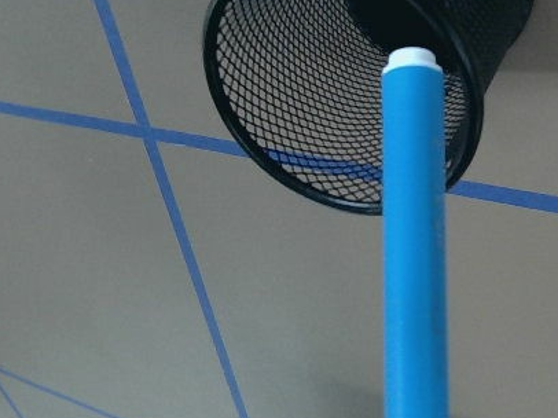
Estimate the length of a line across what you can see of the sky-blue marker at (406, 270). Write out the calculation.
True span ≈ 1.3 cm
Endpoints: (384, 271), (444, 270)
Span in the image = √((444 - 384)² + (271 - 270)²) = 60 px
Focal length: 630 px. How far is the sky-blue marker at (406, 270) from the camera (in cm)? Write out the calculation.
Distance = focal length · true span / span in the image = 630 · 1.3 / 60 = 13.7 cm
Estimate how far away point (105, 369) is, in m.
0.63
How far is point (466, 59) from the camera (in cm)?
16.5
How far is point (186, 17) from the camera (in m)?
0.32
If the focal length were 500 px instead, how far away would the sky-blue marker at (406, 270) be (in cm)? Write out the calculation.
Distance = focal length · true span / span in the image = 500 · 1.3 / 60 = 10.8 cm
